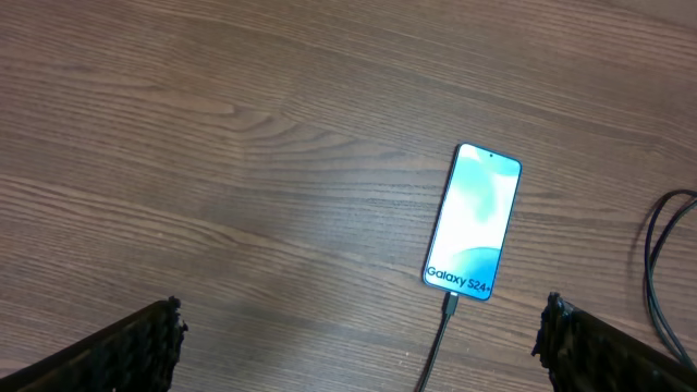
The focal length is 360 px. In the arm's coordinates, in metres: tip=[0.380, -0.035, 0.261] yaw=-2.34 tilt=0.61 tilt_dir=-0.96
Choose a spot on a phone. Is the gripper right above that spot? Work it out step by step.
Phone: pixel (461, 268)
Going straight down, the gripper lands at: (312, 267)
Offset right in the image ≈ 0.153 m
Offset up in the image ≈ 0.000 m
Image right, in the arm's axes = (cos(yaw), sin(yaw)) = (cos(-2.34), sin(-2.34)) = (-0.696, -0.718)
Image up, in the arm's axes = (-sin(yaw), cos(yaw)) = (0.718, -0.696)
Move = offset right × image right + offset up × image up = 0.153 × (-0.696, -0.718) + 0.000 × (0.718, -0.696) = (-0.106, -0.110) m
Goal = tip + move = (0.380, -0.035) + (-0.106, -0.110) = (0.274, -0.145) m
Length of the move = √((-0.106)² + (-0.110)²) = 0.153 m
Lined up (within 0.02 m)? 0.153 ≥ 0.02, so no
